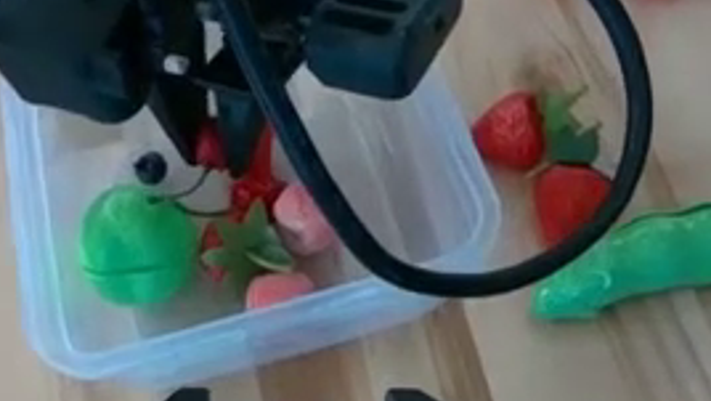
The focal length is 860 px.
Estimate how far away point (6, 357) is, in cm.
38.0
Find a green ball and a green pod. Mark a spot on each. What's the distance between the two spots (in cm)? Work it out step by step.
Green ball: at (136, 227), depth ≈ 34.9 cm
Green pod: at (696, 248), depth ≈ 32.1 cm
Gap across the image ≈ 21.3 cm
Depth gap = 34.9 - 32.1 = 2.8 cm
Total distance = √(gap across the image² + depth gap²) = √(21.3² + 2.8²) = 21.5 cm
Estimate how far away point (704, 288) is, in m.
0.340
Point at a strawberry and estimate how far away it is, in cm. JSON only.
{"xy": [574, 184], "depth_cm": 34.3}
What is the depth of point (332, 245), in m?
0.377
